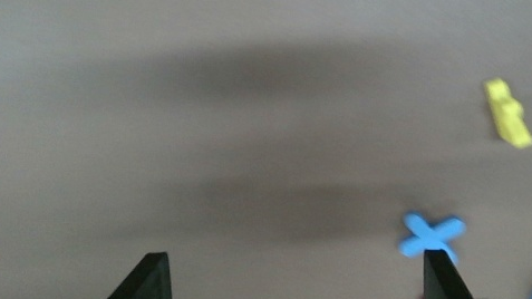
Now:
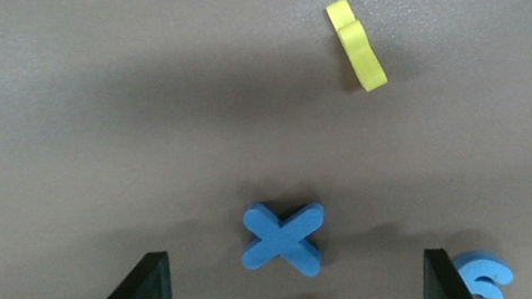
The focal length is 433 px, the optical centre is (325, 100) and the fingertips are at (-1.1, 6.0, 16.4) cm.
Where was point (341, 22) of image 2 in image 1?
[500, 98]
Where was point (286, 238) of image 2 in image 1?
[435, 238]
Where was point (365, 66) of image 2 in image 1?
[515, 131]
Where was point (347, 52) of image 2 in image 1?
[497, 116]
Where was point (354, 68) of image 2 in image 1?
[502, 128]
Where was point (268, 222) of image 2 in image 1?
[425, 226]
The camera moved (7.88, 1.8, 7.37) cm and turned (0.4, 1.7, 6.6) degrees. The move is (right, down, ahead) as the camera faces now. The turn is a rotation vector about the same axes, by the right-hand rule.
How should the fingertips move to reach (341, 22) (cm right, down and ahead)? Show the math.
Match in image 1: (500, 98)
Lens distortion: small
Without the rotation = (500, 98) rotated by (-0.4, -1.7, -6.6) degrees = (484, 82)
Parallax in x = 484 - 341 = 143 px
Pixels from centre = 484 - 325 = 159 px
Depth = (focal length × move right - pixels from centre × move ahead) / parallax = (433 × 7.88 - 159 × 7.37) / 143 = (3412.04 - 1171.83) / 143 = 2240.21 / 143 = 15.7 cm
Right of the camera = (x - centre x) × depth / focal length = (341 - 325) × 15.7 / 433 = 0.6 cm
Down from the camera = (y - centre y) × depth / focal length = (22 - 100) × 15.7 / 433 = -2.8 cm
Offset = (right, down, depth) - fingertips = (0.6, -2.8, 15.7) - (-1.1, 6.0, 16.4) = (1.7, -8.8, -0.7) cm
Would the fingertips close on that exact spot? no
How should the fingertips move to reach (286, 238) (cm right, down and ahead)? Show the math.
Match in image 1: (435, 238)
Lens distortion: small
Without the rotation = (435, 238) rotated by (-0.4, -1.7, -6.6) degrees = (437, 228)
Parallax in x = 437 - 286 = 151 px
Pixels from centre = 437 - 325 = 112 px
Depth = (focal length × move right - pixels from centre × move ahead) / parallax = (433 × 7.88 - 112 × 7.37) / 151 = (3412.04 - 825.44) / 151 = 2586.6 / 151 = 17.1 cm
Right of the camera = (x - centre x) × depth / focal length = (286 - 325) × 17.1 / 433 = -1.5 cm
Down from the camera = (y - centre y) × depth / focal length = (238 - 100) × 17.1 / 433 = 5.4 cm
Offset = (right, down, depth) - fingertips = (-1.5, 5.4, 17.1) - (-1.1, 6.0, 16.4) = (-0.4, -0.6, 0.7) cm
Would the fingertips close on that exact spot? maybe
